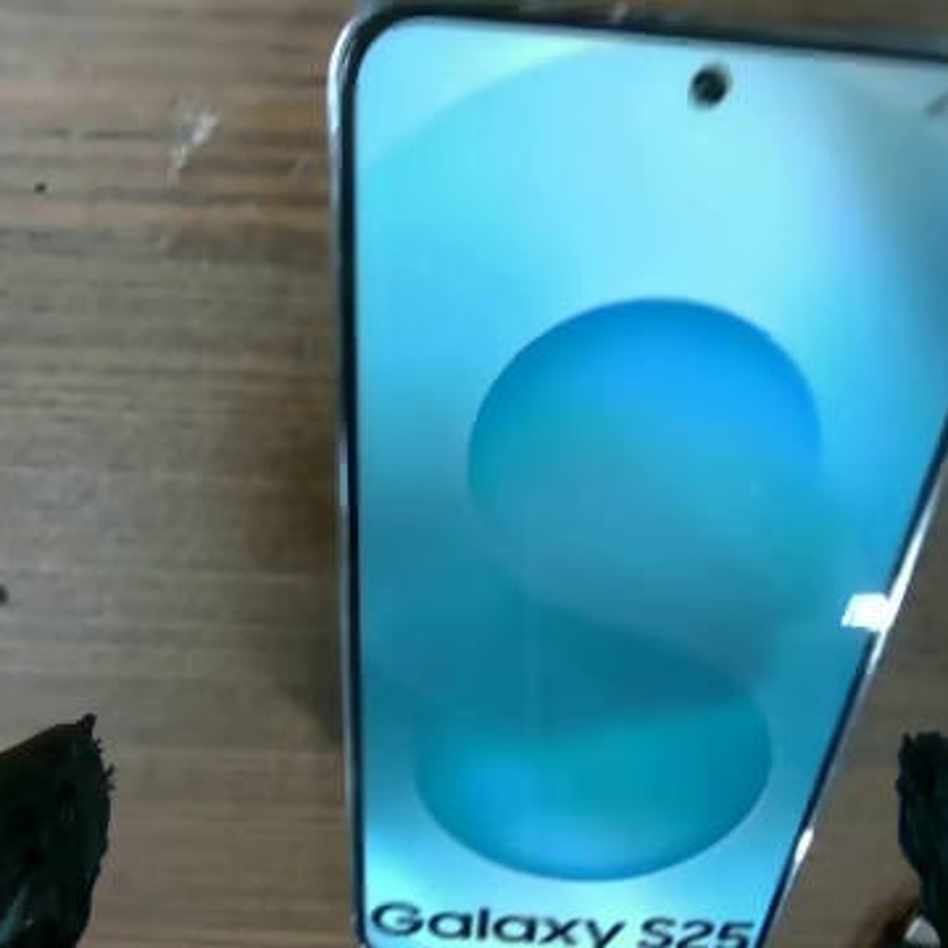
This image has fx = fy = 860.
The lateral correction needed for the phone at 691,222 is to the right.
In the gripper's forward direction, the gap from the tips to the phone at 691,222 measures 2 centimeters.
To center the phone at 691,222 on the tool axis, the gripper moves 2 centimeters to the right and 6 centimeters up.
